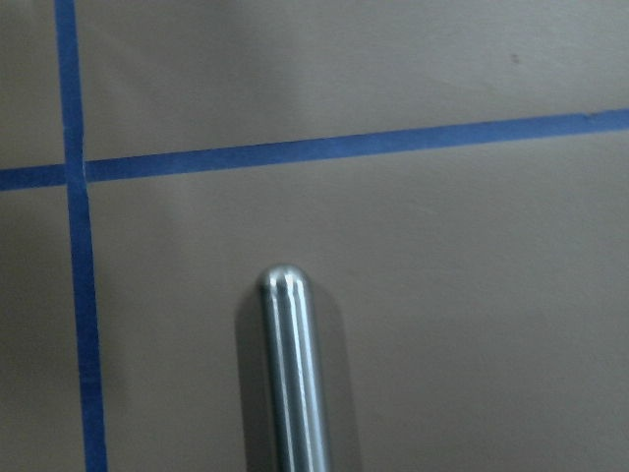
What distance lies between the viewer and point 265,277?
0.19 metres

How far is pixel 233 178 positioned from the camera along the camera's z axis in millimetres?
208

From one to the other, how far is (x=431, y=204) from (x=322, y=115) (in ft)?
0.21

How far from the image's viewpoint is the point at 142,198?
208 millimetres

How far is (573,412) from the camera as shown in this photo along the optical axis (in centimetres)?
20.0

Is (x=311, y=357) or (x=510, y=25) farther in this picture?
(x=510, y=25)

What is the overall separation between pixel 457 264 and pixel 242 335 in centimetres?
10.1

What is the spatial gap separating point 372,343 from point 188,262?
0.09m

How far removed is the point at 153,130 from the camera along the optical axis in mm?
210

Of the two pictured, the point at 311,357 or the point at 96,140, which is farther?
the point at 96,140

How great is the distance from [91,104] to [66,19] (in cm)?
4.3

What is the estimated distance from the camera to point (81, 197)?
208 mm

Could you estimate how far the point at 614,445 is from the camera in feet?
0.65

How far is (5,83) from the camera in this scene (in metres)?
0.21

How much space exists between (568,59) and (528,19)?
2.6 centimetres

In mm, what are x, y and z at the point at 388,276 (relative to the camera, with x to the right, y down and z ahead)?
(33, 17, 204)

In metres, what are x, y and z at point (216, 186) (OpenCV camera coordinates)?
(-0.045, -0.024, 0.208)

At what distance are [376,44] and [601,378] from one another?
0.18 meters

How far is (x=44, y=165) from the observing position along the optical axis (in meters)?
0.21

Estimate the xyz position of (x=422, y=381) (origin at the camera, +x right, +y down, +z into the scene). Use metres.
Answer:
(0.047, 0.063, 0.201)
